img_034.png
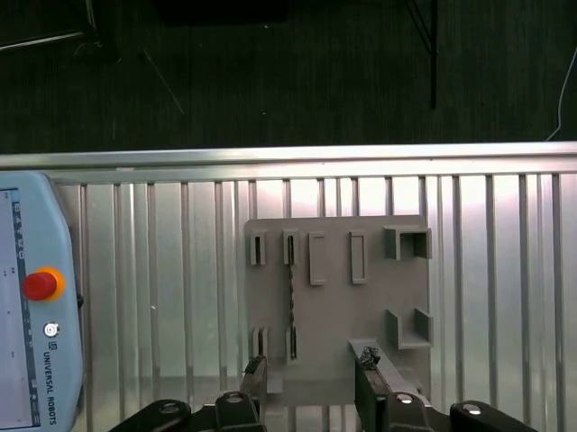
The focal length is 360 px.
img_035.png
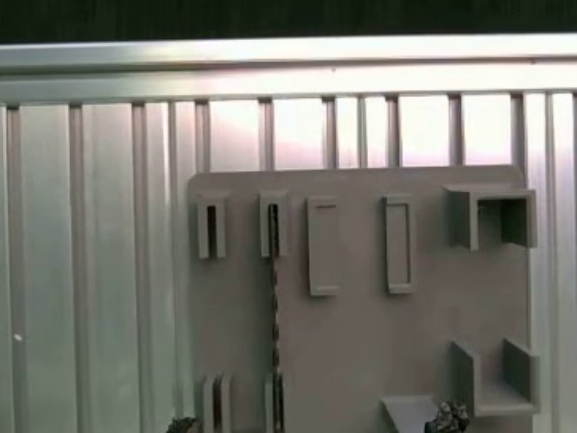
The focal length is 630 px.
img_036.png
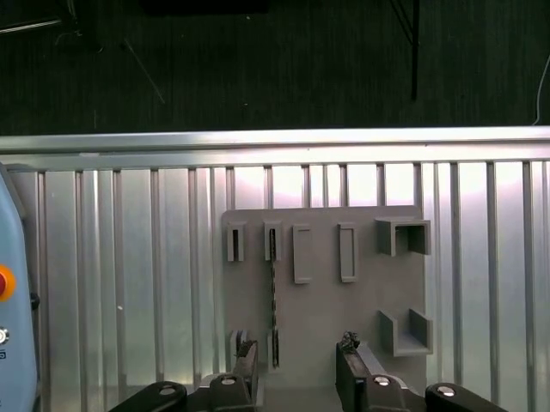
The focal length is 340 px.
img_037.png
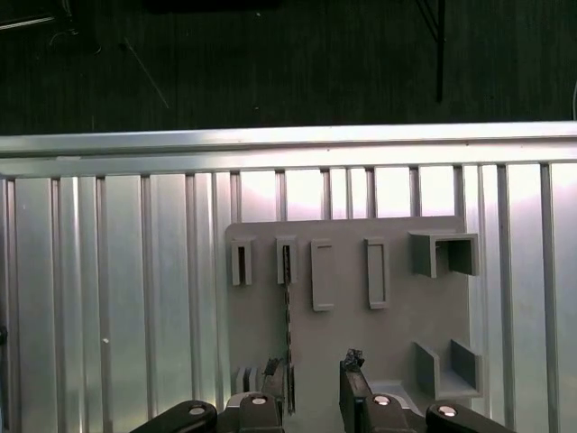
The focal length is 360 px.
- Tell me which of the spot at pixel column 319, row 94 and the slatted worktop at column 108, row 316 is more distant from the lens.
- the spot at pixel column 319, row 94
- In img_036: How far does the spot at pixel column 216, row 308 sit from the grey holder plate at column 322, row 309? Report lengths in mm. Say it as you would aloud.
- one hundred eleven millimetres
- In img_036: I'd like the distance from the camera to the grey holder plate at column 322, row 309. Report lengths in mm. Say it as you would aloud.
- three hundred fifty-one millimetres
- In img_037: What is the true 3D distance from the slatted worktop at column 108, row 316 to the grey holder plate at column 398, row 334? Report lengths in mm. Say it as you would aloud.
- two hundred fifty-three millimetres
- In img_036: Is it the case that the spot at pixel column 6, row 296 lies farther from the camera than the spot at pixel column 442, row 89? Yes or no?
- no
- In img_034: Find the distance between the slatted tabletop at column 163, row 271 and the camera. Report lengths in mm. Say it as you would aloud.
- four hundred sixteen millimetres
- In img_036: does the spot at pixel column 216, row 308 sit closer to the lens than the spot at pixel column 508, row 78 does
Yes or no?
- yes
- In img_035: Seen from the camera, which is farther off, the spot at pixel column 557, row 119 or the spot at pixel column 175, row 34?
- the spot at pixel column 175, row 34
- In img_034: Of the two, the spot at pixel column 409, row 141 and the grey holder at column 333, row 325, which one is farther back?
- the spot at pixel column 409, row 141
